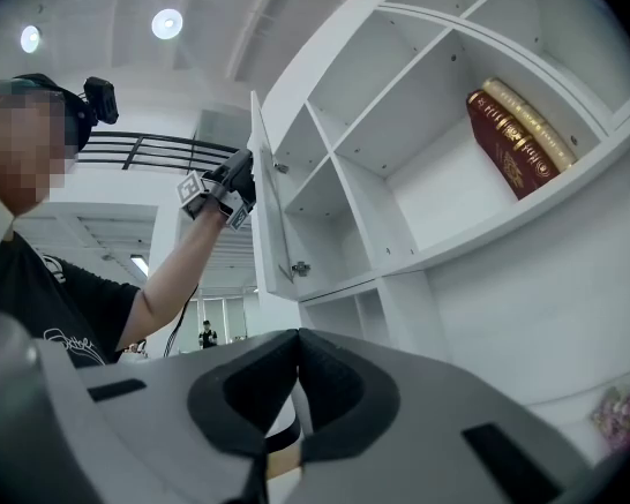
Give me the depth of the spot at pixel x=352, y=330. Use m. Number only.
0.558
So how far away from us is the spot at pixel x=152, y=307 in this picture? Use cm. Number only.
26.4
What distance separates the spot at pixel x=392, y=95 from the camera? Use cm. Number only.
27.3
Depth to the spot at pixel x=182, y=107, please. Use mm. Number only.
2180
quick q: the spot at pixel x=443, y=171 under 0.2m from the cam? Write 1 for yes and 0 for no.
0
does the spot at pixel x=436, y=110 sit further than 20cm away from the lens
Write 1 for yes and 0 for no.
1
